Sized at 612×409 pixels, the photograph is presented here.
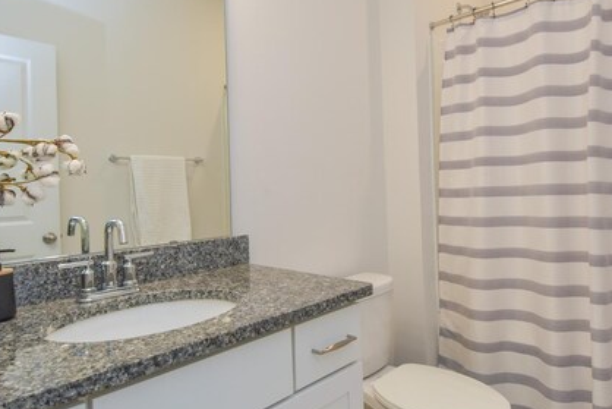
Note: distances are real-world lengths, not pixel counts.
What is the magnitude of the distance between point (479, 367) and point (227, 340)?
145 cm

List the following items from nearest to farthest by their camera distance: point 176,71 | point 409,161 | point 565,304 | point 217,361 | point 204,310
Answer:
1. point 217,361
2. point 204,310
3. point 176,71
4. point 565,304
5. point 409,161

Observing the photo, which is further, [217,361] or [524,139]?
[524,139]

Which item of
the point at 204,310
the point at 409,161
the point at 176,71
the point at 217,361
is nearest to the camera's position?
the point at 217,361

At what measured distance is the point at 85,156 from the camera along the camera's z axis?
1197mm

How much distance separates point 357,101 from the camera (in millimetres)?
1922

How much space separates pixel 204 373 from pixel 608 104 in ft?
5.15

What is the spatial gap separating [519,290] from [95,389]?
1592 millimetres

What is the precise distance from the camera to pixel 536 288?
1666 millimetres

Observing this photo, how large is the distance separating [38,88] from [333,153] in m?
1.06

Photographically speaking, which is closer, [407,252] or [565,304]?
[565,304]

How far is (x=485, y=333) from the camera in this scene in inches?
71.1

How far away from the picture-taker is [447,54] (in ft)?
6.15

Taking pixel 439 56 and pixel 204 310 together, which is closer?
pixel 204 310

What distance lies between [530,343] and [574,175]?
699 mm

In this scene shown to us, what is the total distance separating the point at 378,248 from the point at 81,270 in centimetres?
127

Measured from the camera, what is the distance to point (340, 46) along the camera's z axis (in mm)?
1836

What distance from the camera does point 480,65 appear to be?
1755mm

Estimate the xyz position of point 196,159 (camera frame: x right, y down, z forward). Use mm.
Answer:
(-349, -151, 1401)

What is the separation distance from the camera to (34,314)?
980 millimetres

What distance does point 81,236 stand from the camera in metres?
1.16

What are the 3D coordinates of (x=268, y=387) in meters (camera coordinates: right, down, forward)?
(-0.07, 0.36, 0.89)

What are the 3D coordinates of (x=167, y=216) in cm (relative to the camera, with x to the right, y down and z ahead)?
(-42, 3, 134)
